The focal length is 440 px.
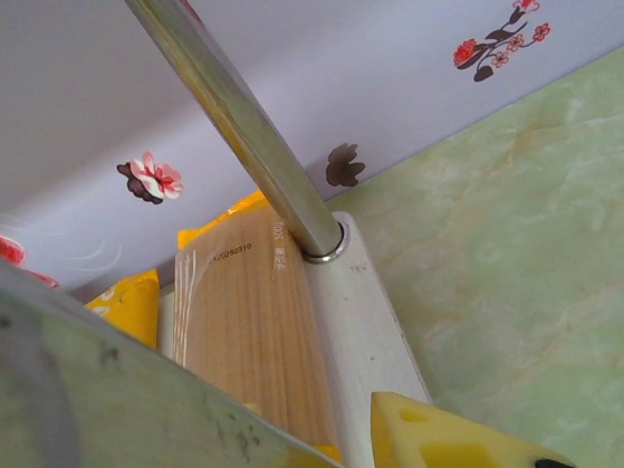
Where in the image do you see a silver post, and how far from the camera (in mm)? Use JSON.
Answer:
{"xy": [227, 113], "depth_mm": 181}

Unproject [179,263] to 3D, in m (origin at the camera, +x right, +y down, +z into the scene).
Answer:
(-0.080, 0.018, 0.261)

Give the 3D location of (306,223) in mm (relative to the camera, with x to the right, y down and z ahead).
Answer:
(-3, -5, 225)

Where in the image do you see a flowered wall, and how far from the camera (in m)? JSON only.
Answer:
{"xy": [394, 68], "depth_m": 0.302}

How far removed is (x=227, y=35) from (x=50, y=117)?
0.122 metres

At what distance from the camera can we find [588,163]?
28.5cm

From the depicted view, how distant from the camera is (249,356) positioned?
18.9 centimetres

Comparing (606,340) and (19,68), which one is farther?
(19,68)

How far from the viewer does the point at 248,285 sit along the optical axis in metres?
0.216

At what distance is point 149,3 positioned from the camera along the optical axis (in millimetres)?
154

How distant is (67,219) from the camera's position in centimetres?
32.2

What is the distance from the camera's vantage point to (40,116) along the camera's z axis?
0.268 metres

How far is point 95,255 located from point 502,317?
12.01 inches

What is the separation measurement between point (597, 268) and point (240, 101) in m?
0.214

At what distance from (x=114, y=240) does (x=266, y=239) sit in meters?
0.174

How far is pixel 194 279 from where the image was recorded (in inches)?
9.32

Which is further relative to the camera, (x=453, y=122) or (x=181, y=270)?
(x=453, y=122)

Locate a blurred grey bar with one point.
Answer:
(82, 403)

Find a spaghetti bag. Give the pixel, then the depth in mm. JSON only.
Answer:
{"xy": [249, 336], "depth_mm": 195}

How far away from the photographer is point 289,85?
0.293 meters

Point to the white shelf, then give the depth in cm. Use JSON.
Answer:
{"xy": [366, 325], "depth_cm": 20.9}

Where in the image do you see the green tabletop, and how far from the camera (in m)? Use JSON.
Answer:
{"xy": [528, 258], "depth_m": 0.264}

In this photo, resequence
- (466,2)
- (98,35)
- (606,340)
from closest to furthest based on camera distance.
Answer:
(606,340)
(98,35)
(466,2)
